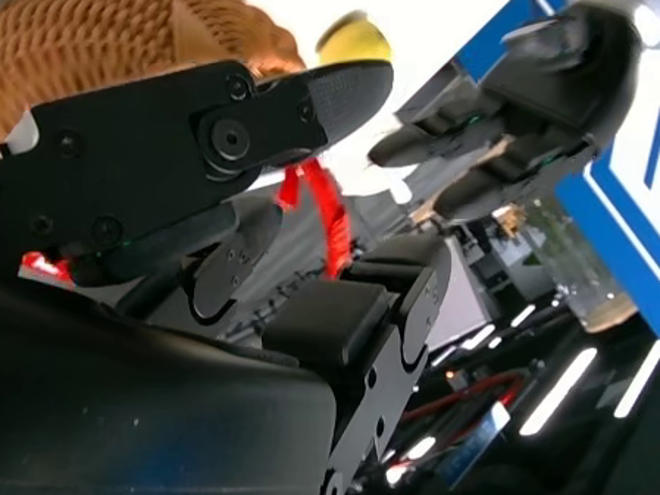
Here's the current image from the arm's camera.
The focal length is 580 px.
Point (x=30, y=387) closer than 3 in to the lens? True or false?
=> True
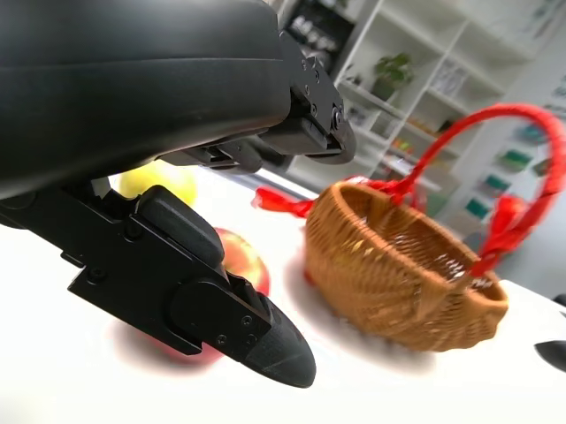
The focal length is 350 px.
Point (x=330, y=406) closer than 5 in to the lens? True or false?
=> False
